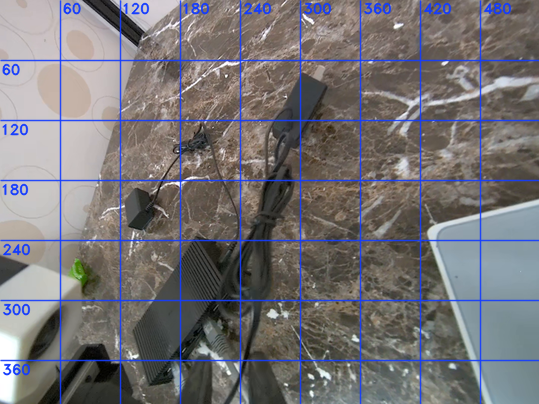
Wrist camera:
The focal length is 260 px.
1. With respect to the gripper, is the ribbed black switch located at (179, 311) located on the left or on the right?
Left.
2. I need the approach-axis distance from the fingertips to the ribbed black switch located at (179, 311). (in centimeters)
Approximately 13.5 cm.
